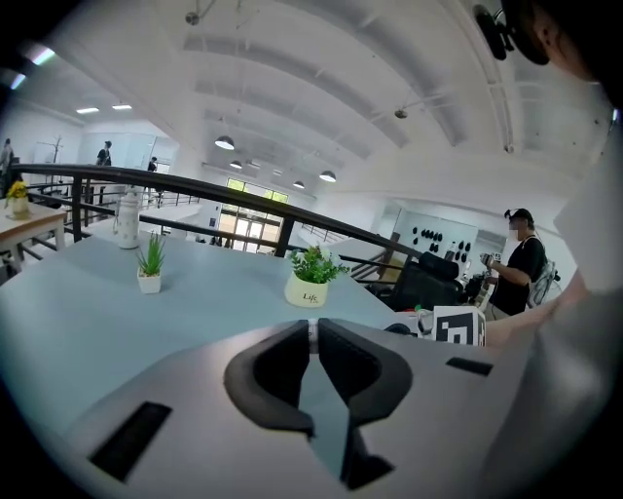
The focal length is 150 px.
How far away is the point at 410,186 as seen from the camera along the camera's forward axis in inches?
127.57

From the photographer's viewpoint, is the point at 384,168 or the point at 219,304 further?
the point at 384,168

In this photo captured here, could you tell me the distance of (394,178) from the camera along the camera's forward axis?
3.573 metres

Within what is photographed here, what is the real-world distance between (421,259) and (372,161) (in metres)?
4.277

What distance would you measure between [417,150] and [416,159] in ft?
0.899

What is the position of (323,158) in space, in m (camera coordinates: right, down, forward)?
(0.376, -3.179, 4.658)

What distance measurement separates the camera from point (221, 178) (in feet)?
16.553

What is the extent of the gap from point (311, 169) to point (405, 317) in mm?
6090

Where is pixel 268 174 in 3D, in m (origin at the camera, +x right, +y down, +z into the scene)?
(-1.851, -3.090, 5.593)

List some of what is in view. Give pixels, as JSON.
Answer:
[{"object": "person", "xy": [521, 268]}]

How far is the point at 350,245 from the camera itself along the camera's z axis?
296.2 centimetres

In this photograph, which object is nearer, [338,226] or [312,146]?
[338,226]

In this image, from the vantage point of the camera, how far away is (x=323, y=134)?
3.551m

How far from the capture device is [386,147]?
11.332 ft

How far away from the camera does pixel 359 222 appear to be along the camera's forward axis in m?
4.609

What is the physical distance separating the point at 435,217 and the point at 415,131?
2847mm

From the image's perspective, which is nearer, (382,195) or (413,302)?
(413,302)

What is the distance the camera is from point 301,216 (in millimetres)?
795
